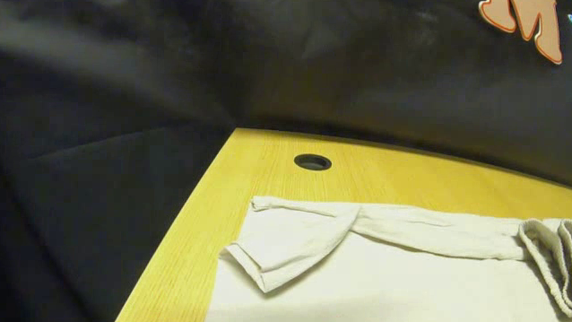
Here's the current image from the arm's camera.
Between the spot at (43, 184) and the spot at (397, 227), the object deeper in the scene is the spot at (43, 184).
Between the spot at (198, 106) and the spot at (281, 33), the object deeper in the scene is the spot at (198, 106).
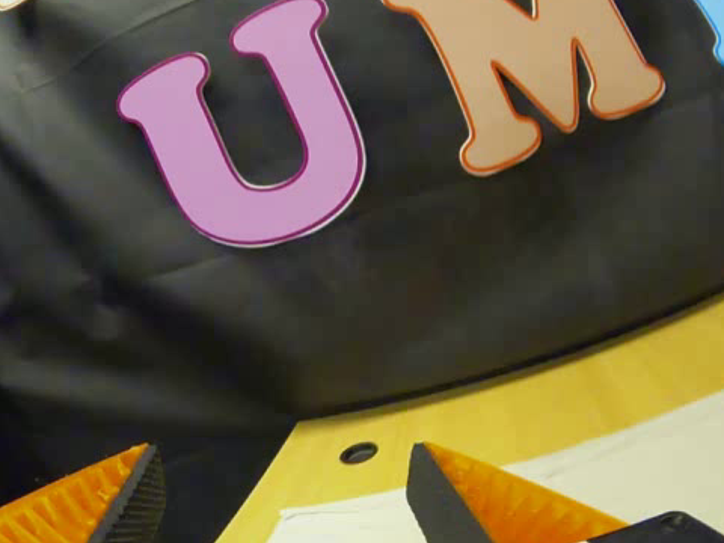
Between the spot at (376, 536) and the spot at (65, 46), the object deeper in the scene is the spot at (65, 46).
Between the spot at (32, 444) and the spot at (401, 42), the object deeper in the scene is the spot at (32, 444).
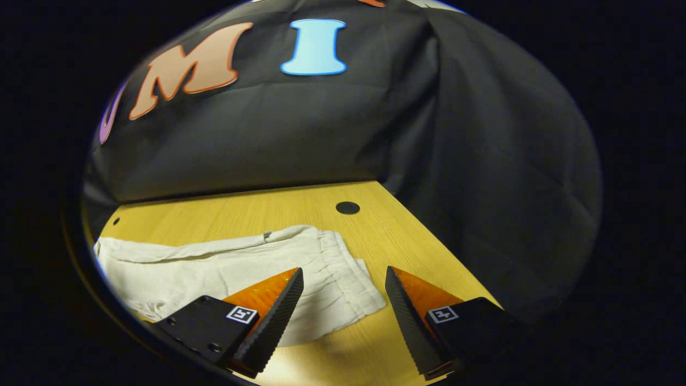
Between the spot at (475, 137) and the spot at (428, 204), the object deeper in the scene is the spot at (428, 204).
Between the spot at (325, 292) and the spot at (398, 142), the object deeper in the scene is the spot at (398, 142).
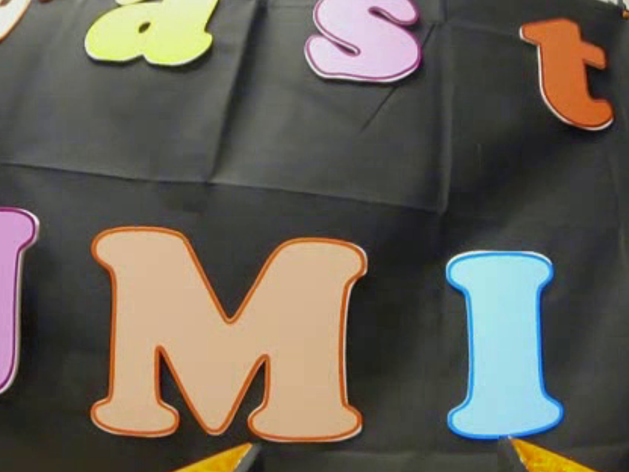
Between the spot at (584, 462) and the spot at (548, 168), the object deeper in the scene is the spot at (548, 168).
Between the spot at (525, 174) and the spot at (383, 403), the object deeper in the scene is the spot at (525, 174).
